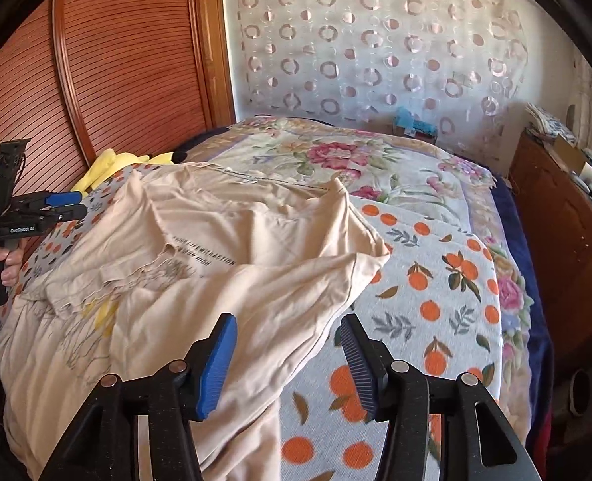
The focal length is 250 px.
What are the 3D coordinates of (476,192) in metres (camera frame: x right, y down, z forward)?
(0.730, -0.210, 0.805)

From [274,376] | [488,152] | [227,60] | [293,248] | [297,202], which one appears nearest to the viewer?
[274,376]

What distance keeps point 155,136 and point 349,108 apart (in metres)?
1.422

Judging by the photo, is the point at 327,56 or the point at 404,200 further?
the point at 327,56

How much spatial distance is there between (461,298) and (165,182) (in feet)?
1.296

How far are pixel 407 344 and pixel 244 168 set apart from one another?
85.1cm

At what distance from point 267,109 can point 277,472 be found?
2.295 meters

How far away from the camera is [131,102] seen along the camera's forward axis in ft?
2.358

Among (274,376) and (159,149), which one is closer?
(274,376)

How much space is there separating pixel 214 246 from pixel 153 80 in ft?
3.369

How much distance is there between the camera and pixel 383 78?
4.771 ft

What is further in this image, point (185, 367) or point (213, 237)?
point (213, 237)

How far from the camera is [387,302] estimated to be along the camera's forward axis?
0.189 metres

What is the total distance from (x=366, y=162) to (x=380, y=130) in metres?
1.046

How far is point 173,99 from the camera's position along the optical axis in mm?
920

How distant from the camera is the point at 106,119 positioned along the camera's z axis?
647mm

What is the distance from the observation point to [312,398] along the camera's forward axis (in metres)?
0.136

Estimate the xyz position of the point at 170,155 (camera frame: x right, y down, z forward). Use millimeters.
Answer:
(-422, -298, 735)

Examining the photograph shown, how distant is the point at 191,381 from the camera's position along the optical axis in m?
0.067

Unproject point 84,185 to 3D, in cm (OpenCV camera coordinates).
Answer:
(-61.6, -17.8, 52.3)

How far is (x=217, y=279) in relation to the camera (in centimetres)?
19.1

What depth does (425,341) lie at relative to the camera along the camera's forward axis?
0.162 meters

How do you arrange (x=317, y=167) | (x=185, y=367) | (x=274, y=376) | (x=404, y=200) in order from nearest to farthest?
(x=185, y=367) < (x=274, y=376) < (x=404, y=200) < (x=317, y=167)
